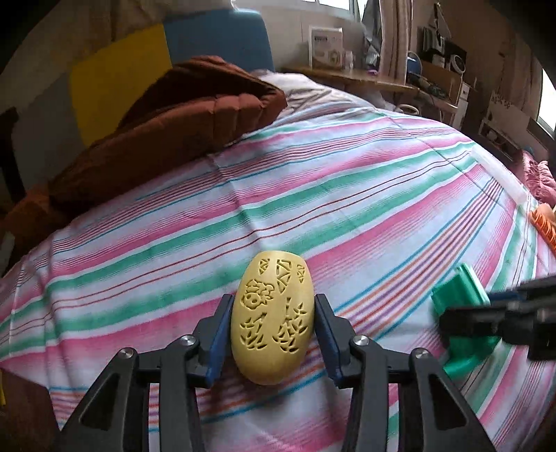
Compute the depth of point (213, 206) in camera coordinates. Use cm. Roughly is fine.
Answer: 18cm
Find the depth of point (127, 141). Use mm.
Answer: 185mm
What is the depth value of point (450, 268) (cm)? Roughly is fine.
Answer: 13cm
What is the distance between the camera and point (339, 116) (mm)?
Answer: 320mm
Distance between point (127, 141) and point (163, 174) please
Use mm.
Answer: 65mm
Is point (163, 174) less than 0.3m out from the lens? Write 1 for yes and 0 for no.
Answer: 1
